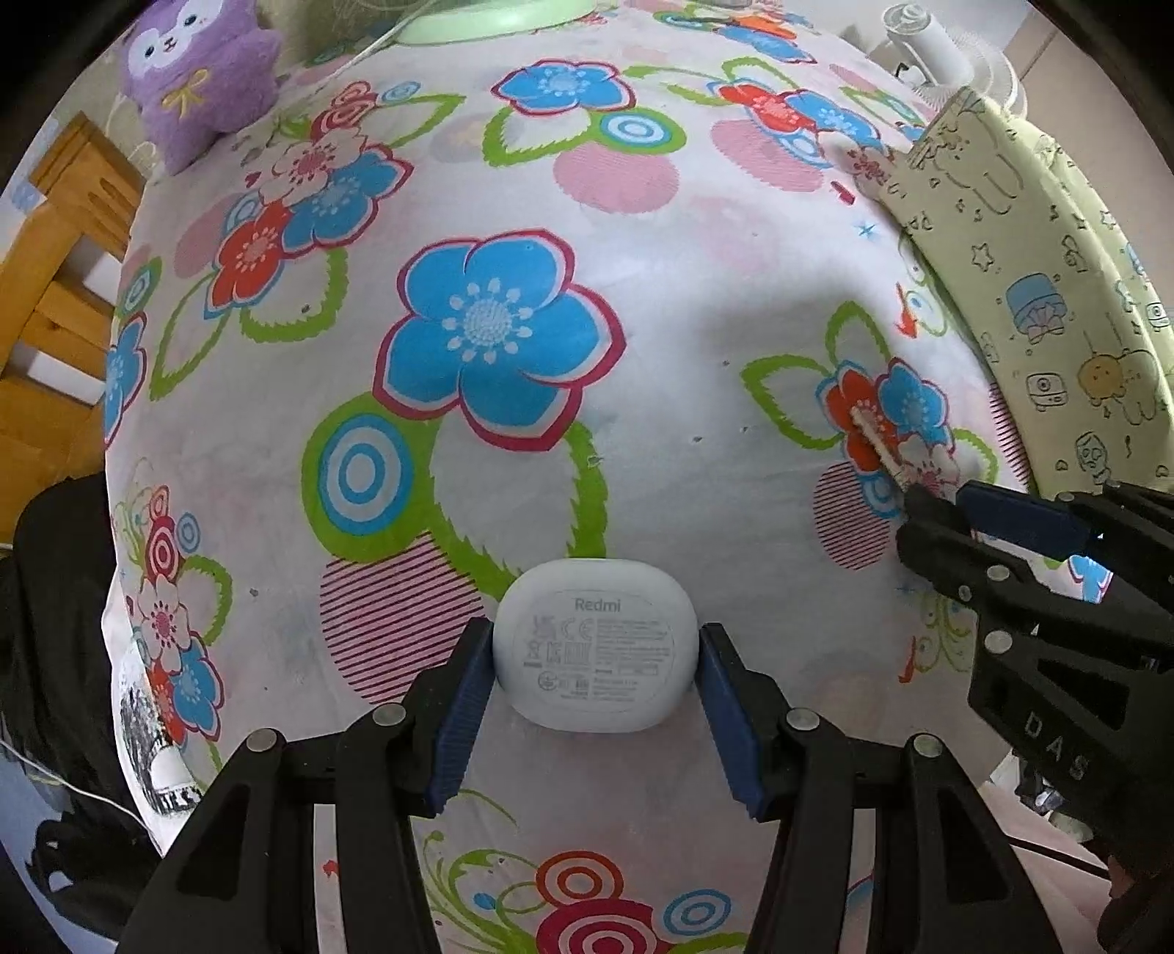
<question>position of the key blade wrt camera, x right, y down, z forward, units metres?</question>
<answer>[0.108, -0.023, 0.143]</answer>
